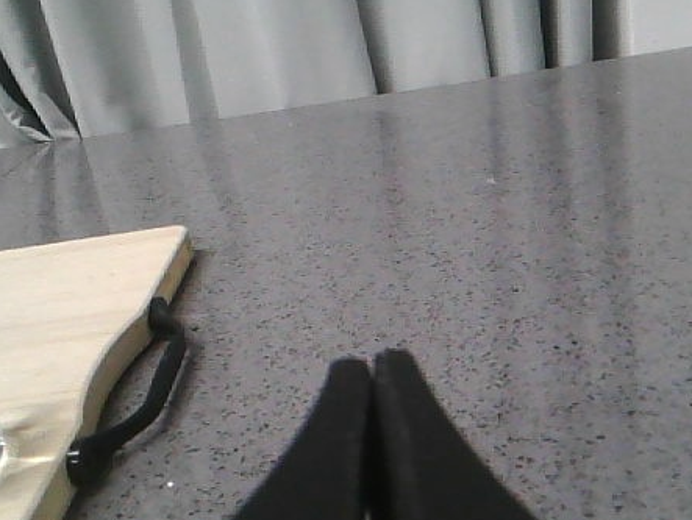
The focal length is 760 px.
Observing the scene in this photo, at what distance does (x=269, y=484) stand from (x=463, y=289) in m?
0.277

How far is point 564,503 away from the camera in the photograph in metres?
0.226

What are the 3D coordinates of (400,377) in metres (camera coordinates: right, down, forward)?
(0.007, 0.016, 0.105)

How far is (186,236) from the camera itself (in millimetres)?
426

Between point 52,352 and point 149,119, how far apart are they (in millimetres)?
478

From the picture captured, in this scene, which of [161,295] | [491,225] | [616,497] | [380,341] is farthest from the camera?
[491,225]

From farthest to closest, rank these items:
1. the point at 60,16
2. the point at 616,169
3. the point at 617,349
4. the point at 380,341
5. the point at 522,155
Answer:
the point at 60,16 → the point at 522,155 → the point at 616,169 → the point at 380,341 → the point at 617,349

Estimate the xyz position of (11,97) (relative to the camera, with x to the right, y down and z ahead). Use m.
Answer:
(-0.317, -0.155, 0.735)

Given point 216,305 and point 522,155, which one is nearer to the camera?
point 216,305

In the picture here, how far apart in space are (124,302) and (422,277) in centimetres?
13.9

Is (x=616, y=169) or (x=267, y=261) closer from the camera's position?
(x=267, y=261)

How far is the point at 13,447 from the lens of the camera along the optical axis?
0.888 ft

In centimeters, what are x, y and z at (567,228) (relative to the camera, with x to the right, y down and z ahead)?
(11.4, -1.6, 38.9)

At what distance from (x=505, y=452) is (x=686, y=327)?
98 millimetres

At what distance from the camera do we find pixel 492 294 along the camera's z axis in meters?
0.341

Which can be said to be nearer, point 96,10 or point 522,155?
point 522,155

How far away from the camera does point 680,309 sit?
0.305 meters

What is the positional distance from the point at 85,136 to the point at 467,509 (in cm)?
74.3

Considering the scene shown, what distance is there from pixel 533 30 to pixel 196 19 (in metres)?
0.324

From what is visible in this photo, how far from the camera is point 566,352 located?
0.292 metres

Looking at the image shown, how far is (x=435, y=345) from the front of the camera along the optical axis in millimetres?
311

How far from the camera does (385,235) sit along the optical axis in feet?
1.380

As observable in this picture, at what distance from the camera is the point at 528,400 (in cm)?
27.0
